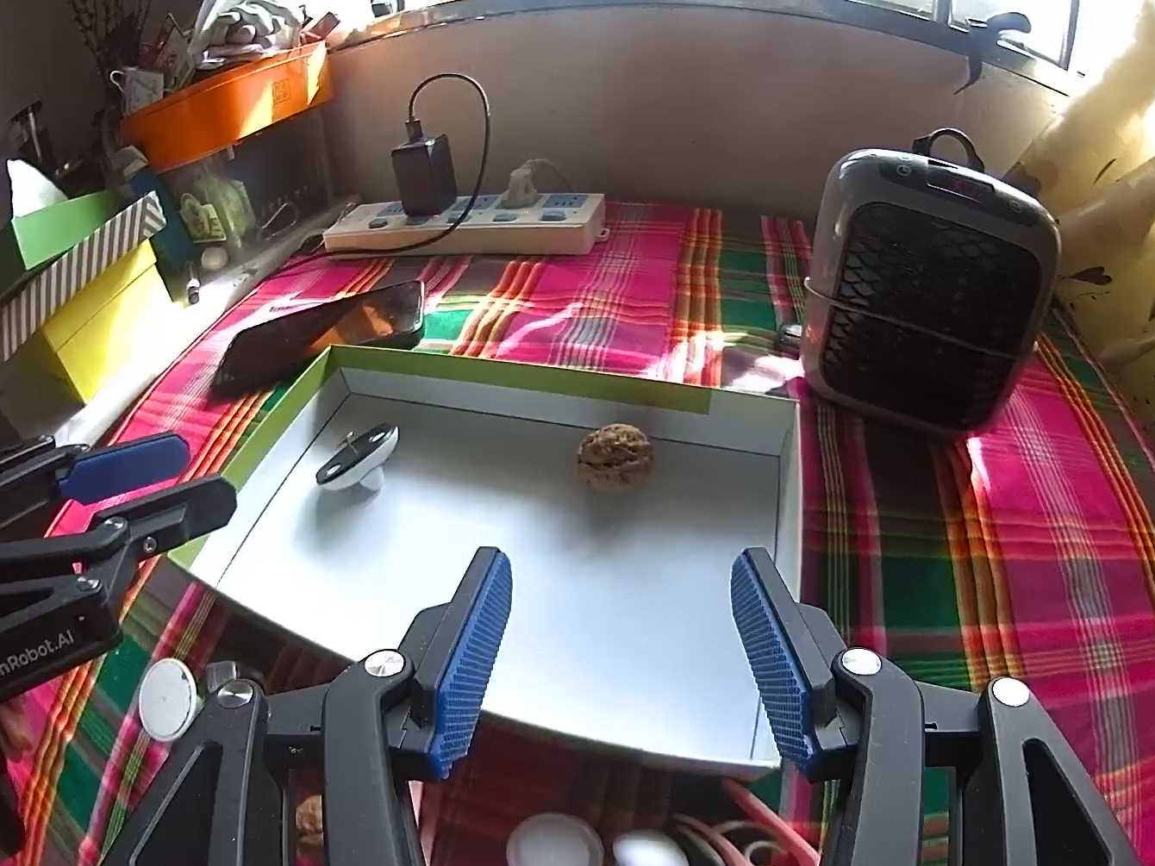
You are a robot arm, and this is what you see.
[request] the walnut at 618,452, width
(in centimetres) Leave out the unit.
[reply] 3.1
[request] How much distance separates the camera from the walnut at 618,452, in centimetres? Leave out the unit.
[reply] 21.3
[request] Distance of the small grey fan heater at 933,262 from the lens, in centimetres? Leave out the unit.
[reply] 19.0
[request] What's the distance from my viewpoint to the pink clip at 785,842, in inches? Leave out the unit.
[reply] 4.5
